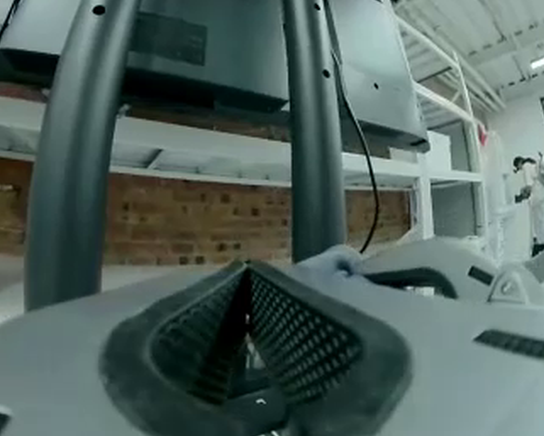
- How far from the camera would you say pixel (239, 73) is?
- 10.1 inches
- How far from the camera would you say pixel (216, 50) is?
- 9.5 inches
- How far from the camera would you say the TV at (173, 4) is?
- 8.4 inches
